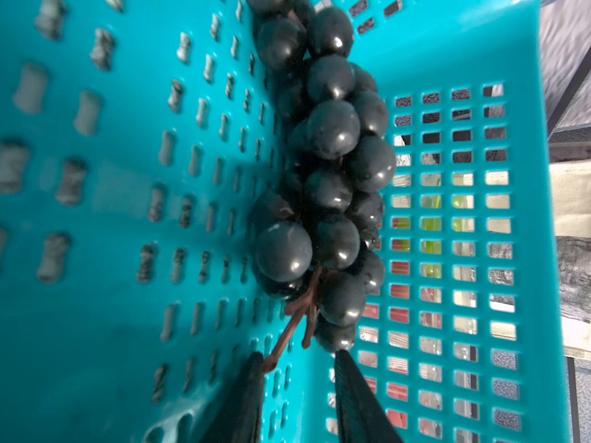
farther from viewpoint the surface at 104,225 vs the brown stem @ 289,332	The brown stem @ 289,332
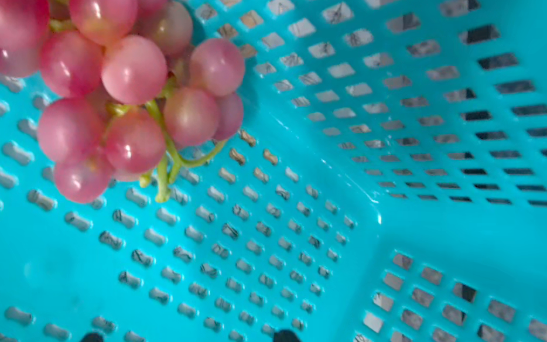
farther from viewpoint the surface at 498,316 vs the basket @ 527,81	The surface at 498,316
